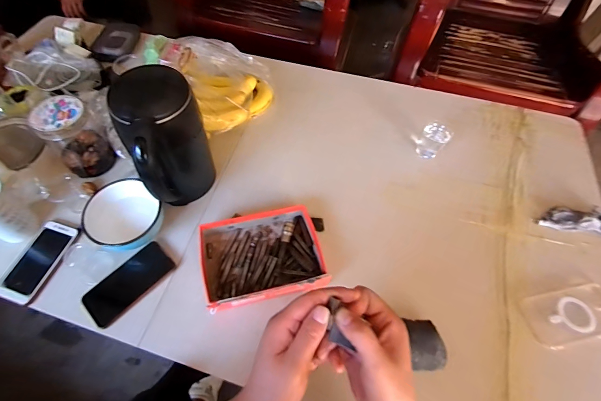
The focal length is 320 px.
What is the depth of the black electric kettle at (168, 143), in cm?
57.9
